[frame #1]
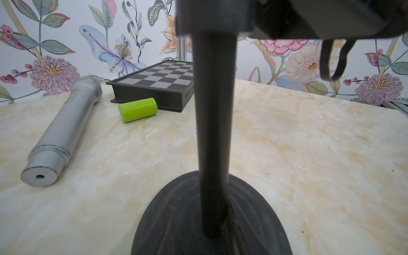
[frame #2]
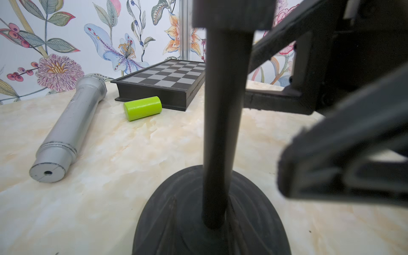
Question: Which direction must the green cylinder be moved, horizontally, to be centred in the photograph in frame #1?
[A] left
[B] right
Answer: B

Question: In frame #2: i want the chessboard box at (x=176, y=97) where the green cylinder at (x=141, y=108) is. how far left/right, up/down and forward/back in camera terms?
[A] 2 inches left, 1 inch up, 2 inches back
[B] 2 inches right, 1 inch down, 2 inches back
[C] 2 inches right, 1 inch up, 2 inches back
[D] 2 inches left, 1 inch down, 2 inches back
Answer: D

